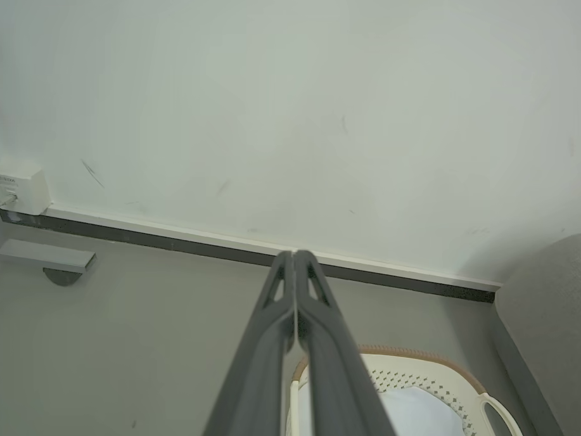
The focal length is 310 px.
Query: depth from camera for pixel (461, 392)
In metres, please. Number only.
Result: 0.457
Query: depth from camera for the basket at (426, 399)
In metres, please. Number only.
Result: 0.487
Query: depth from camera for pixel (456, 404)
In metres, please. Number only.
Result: 0.464
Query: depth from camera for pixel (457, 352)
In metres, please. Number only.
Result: 0.664
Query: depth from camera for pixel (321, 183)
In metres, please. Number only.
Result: 0.628
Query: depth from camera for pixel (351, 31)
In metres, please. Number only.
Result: 0.480
